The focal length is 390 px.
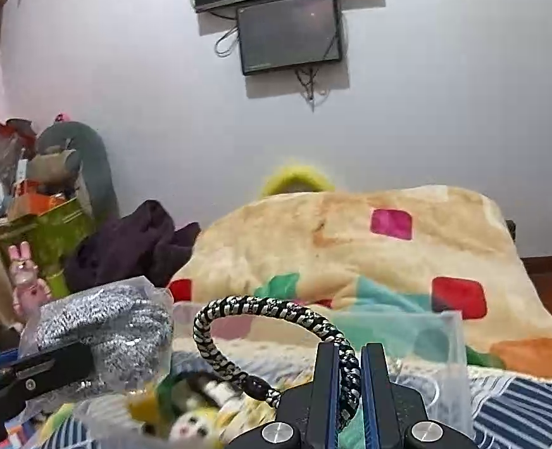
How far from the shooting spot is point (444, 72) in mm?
1330

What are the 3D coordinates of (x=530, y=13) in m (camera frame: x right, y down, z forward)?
(0.949, -0.878, 1.146)

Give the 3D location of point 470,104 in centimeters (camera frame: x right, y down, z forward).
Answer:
(73.2, -48.7, 134.3)

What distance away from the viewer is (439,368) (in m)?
0.281

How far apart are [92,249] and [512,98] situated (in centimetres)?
154.6

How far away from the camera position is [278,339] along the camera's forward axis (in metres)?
0.397

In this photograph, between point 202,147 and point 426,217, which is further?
point 202,147

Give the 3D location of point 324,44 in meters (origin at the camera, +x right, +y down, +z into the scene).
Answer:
(0.155, -0.667, 1.338)

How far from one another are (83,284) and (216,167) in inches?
35.11

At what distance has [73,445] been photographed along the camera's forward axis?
0.274m

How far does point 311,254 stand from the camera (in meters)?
0.720

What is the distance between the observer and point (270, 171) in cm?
162.9

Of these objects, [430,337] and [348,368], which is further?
[430,337]

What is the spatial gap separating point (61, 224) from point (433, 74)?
5.357 ft

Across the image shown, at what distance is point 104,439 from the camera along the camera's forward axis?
0.716 feet

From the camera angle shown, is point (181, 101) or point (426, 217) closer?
point (426, 217)

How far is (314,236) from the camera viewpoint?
768 millimetres

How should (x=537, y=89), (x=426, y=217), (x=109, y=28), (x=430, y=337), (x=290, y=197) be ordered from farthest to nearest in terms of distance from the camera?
1. (x=109, y=28)
2. (x=537, y=89)
3. (x=290, y=197)
4. (x=426, y=217)
5. (x=430, y=337)

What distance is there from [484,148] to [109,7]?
1.785 meters

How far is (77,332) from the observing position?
0.585 ft

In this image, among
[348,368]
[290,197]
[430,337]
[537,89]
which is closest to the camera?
[348,368]

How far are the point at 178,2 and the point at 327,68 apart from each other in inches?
28.44

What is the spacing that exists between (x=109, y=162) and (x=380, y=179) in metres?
1.265
